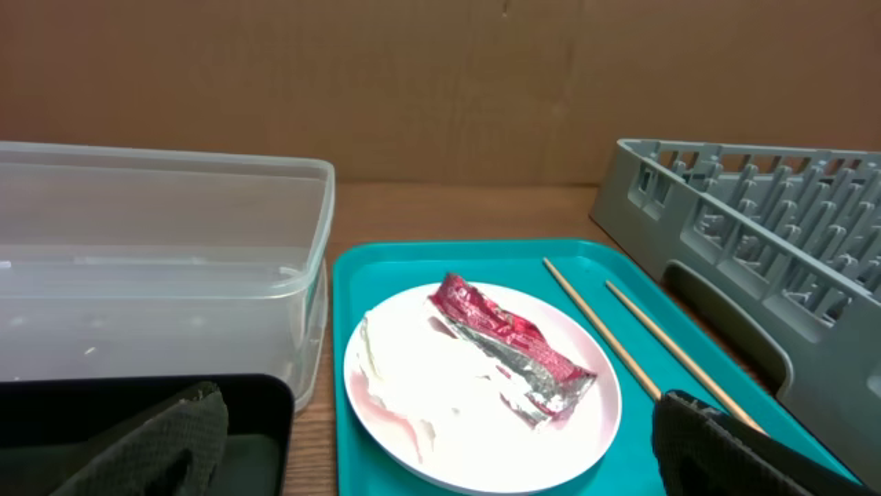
How far must the end effector move forward until its tips are level with the red-and-silver foil wrapper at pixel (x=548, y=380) in inches?
5.9 inches
In the wrist cam, what up/down offset separates the end effector's pointing axis from the white plate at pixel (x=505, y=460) in inches?
6.1 inches down
What side-to-side motion aligns the claw with the white plate in inches?
1.5 inches right
How far does the red-and-silver foil wrapper sit to either side of the jaws in inches?
2.7 inches right
Measured only along the gripper's pointing direction, how far away from the fingertips is the white plate in inches?
4.3 inches
